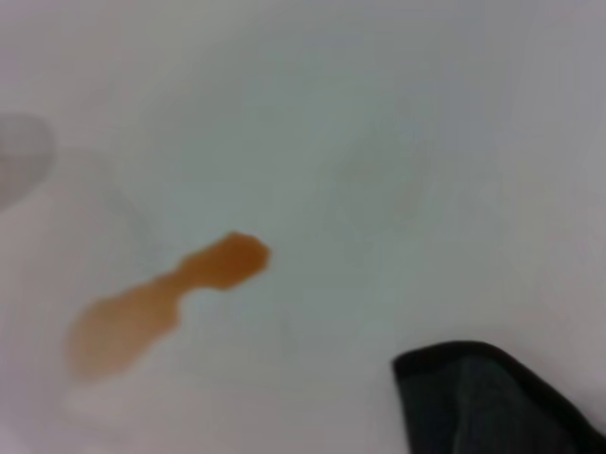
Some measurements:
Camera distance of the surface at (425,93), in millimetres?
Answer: I'd estimate 329mm.
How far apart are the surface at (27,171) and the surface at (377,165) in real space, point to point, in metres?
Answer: 0.215m or so.
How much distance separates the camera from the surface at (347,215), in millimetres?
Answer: Roughly 300mm.
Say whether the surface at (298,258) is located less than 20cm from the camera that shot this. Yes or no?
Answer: no
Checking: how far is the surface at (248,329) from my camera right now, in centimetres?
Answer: It's about 27.8cm away.
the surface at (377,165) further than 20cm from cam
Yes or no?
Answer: yes
